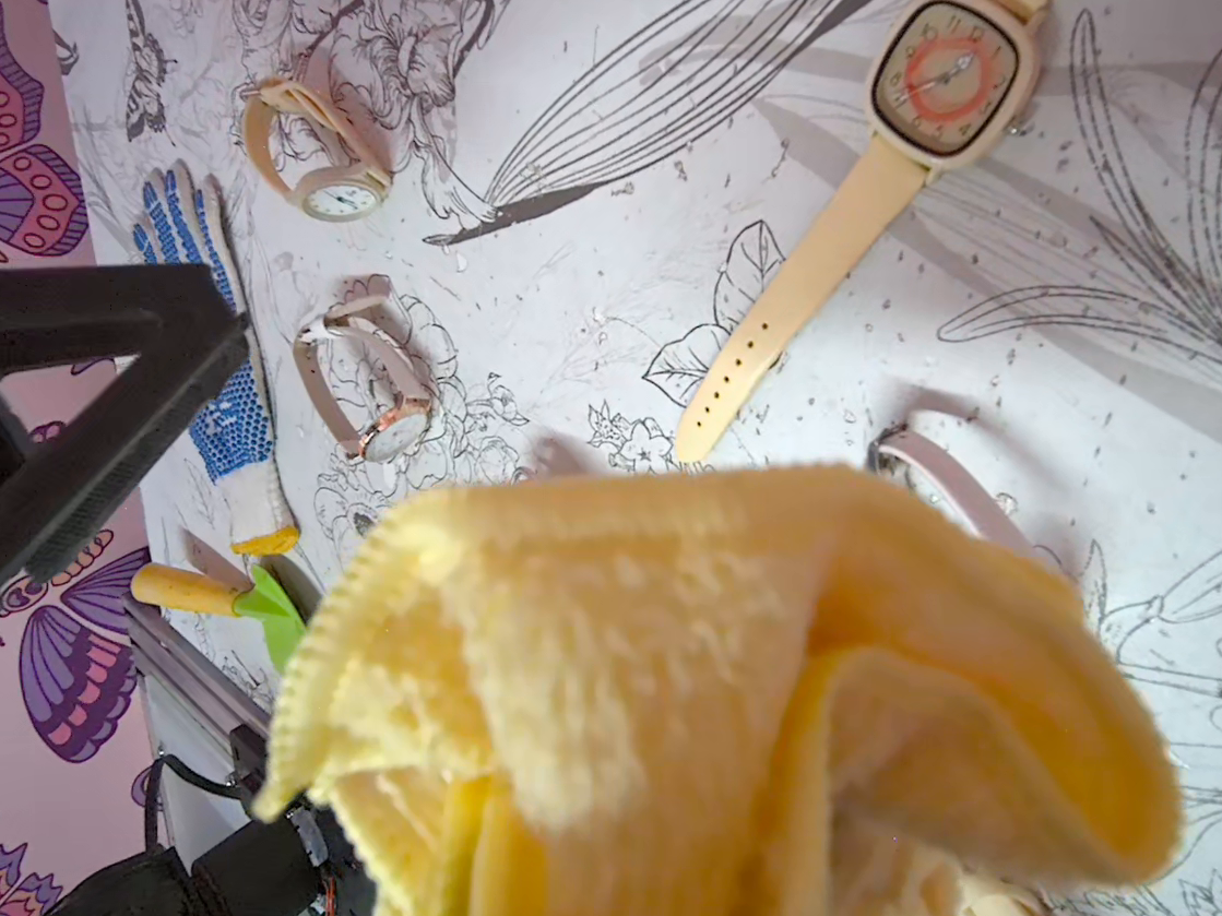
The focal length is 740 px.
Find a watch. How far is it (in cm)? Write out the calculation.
Location: (951, 84)
Opposite edges: (883, 53), (1012, 124)
Size in the image = sqrt((1012 - 883)^2 + (124 - 53)^2) = 147 px
Real size: about 3.3 cm
Depth = focal length * real size / size in the image = 740 * 3.3 / 147 = 16.6 cm
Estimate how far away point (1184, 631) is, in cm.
16.7
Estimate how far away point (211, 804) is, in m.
0.612
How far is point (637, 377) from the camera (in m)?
0.249
